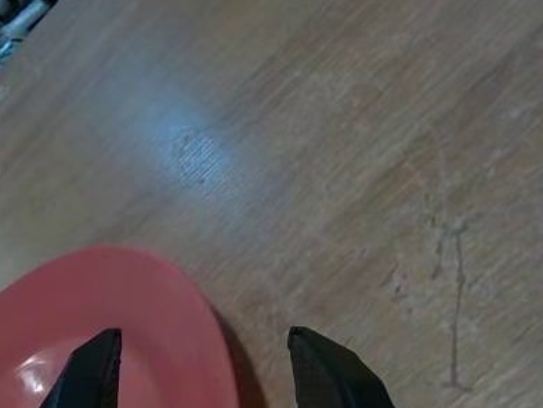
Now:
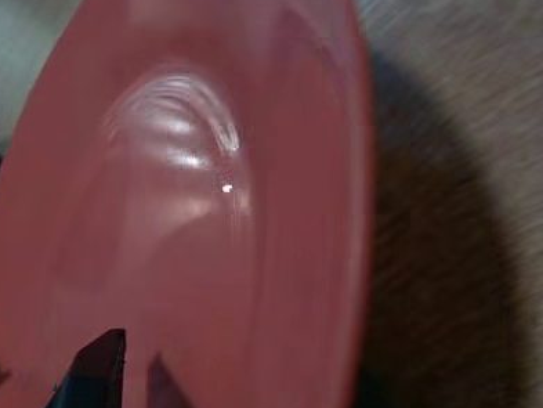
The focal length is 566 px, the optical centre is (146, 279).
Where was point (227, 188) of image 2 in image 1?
out of view
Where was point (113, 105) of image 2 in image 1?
[12, 365]
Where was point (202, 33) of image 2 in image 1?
hidden
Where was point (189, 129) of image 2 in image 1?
out of view
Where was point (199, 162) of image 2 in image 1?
out of view
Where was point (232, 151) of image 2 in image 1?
out of view
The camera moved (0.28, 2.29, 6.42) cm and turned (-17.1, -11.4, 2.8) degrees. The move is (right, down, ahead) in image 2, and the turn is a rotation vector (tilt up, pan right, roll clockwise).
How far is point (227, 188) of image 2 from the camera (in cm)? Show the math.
Same point in image 1: out of view, so can't triangulate
Depth ≈ 13.0 cm
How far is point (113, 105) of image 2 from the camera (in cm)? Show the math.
Same point in image 1: (12, 365)
Lens distortion: small
Corrected for the turn = (12, 365) rotated by (17.1, 11.4, -2.8) degrees = (128, 198)
Parallax in y = 198 - 105 = 93 px
Pixels from centre = 198 - 279 = -81 px
Depth = (focal length · move down - pixels from centre · move ahead) / parallax = (566 · 2.29 - (-81) · 6.42) / 93 = (1296.14 - (-520.02)) / 93 = 1816.16 / 93 = 19.5 cm
